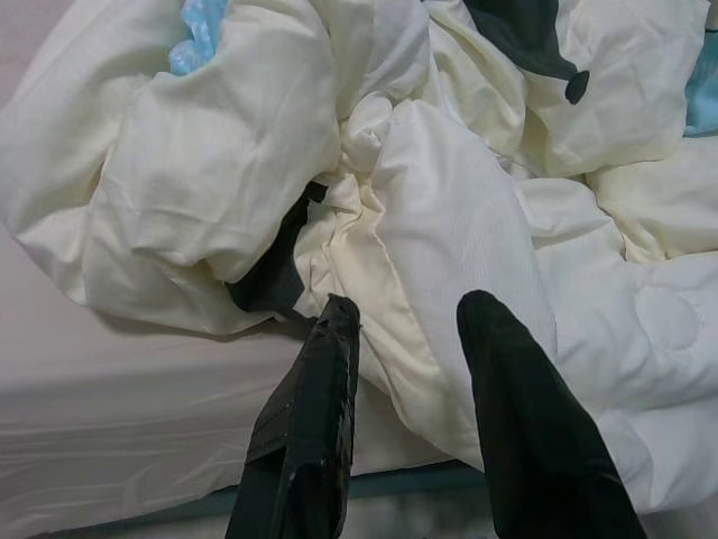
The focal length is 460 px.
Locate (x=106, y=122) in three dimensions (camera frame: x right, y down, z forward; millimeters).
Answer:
(-122, -69, 211)

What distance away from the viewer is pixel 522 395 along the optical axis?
72mm

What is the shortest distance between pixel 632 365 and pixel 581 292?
0.041 metres

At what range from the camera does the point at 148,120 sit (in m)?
0.180

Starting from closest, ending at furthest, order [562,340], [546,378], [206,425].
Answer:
[546,378]
[562,340]
[206,425]

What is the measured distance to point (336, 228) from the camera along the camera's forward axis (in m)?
0.198

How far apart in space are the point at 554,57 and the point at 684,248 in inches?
4.69

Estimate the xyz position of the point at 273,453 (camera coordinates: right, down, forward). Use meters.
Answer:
(-0.013, 0.027, 0.065)

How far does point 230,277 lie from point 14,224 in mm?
117

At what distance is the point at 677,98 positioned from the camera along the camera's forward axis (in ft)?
0.795

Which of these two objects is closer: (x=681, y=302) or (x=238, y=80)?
(x=238, y=80)

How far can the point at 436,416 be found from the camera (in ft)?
0.556

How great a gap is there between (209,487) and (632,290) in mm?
299

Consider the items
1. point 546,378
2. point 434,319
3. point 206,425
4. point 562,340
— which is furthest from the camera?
point 206,425

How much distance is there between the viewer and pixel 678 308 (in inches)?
8.83

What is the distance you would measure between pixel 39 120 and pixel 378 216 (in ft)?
0.558

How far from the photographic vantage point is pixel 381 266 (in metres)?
0.183

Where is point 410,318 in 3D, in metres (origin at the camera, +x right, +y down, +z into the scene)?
(0.018, 0.019, 0.175)

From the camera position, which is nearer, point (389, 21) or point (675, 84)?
point (389, 21)

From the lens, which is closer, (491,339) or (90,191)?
(491,339)

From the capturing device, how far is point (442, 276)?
0.525ft

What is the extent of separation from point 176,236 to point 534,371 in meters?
0.145

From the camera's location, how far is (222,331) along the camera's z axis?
0.227 meters
